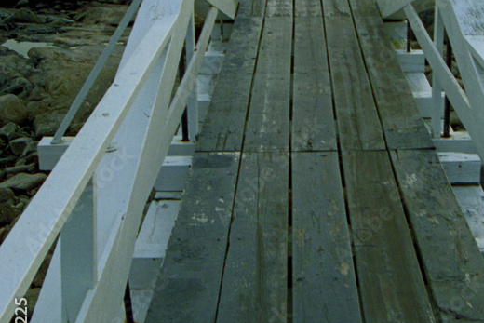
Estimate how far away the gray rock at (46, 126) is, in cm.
709.8
